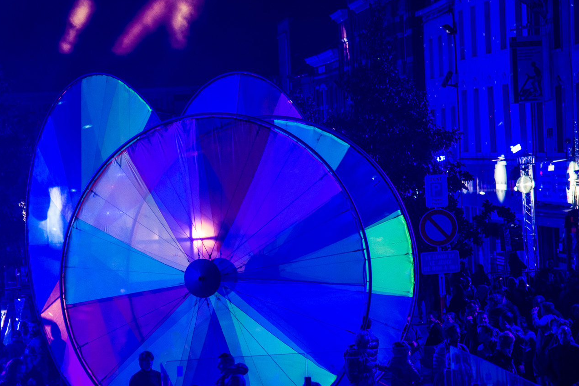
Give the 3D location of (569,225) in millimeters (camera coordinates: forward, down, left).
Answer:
(34269, 1026, -8734)

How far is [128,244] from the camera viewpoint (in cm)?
1312

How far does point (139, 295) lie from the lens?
42.7 feet

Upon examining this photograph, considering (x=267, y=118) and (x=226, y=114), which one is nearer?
(x=226, y=114)

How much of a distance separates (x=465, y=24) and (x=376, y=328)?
3030cm

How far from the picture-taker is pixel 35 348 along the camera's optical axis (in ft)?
48.4

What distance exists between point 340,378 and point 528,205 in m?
25.9

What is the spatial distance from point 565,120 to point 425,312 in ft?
41.6

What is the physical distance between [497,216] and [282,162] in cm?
2669

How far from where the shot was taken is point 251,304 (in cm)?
1295

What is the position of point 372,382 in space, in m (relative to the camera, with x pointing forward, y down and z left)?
(12.23, 2.13, -0.93)

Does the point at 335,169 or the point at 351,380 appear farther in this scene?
the point at 335,169

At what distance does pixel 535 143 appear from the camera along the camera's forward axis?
3730 cm

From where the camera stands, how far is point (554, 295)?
23354 millimetres

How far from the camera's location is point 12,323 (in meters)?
19.5

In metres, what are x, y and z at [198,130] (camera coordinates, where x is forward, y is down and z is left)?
(13.20, -0.76, 1.10)

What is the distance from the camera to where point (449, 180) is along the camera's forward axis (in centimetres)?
2994

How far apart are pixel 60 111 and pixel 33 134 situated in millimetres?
22335

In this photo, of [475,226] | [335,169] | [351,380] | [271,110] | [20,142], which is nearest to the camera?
[351,380]

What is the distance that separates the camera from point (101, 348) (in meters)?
12.9

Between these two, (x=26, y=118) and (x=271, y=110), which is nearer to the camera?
(x=271, y=110)

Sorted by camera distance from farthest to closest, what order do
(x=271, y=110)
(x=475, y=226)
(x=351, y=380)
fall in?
(x=475, y=226) > (x=271, y=110) > (x=351, y=380)

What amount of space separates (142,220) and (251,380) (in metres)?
2.88
